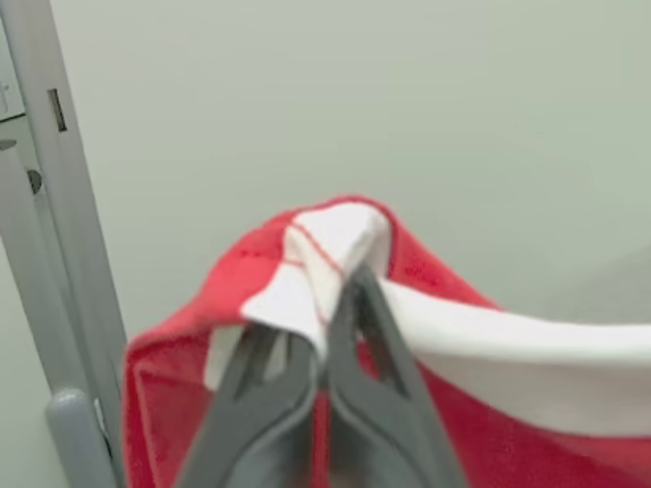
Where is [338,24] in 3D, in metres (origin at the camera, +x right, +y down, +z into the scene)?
(0.012, -0.197, 0.694)

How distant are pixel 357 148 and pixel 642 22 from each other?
412mm

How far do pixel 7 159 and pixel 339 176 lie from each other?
30.7 centimetres

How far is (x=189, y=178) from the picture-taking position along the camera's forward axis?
2.185 ft

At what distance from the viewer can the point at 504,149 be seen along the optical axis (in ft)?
2.84

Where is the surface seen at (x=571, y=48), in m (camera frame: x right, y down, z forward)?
(0.271, -0.217, 0.865)

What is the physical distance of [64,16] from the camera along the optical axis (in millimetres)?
565

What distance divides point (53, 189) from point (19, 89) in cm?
8.3

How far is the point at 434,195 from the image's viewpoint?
0.83 m

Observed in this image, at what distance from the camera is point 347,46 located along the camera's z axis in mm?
706

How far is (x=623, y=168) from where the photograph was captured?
0.99 metres

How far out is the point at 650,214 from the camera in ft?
3.47

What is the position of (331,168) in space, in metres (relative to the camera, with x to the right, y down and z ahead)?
(0.007, -0.073, 0.746)

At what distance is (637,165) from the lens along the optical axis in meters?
1.01

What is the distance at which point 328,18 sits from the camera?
2.250ft
